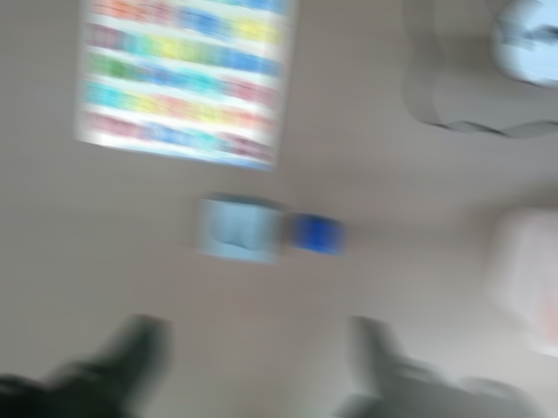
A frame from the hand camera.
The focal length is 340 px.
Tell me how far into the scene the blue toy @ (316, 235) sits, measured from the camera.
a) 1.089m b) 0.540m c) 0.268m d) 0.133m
b) 0.540m
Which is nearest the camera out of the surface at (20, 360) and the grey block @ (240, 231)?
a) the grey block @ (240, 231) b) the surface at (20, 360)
a) the grey block @ (240, 231)
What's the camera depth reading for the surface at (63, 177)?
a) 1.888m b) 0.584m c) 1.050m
b) 0.584m
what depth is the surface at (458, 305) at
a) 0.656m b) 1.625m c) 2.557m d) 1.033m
a) 0.656m
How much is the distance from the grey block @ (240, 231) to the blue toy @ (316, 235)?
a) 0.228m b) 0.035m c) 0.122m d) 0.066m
c) 0.122m
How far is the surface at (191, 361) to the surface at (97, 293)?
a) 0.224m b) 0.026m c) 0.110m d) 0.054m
a) 0.224m
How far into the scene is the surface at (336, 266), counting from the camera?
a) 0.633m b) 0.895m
a) 0.633m
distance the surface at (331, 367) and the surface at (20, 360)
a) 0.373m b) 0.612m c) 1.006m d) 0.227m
b) 0.612m
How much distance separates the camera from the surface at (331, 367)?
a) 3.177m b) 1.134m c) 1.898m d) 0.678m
d) 0.678m
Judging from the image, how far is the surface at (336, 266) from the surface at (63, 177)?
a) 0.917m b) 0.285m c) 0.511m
c) 0.511m
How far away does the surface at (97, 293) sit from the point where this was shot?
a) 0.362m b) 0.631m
b) 0.631m
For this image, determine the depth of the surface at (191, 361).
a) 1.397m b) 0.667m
b) 0.667m
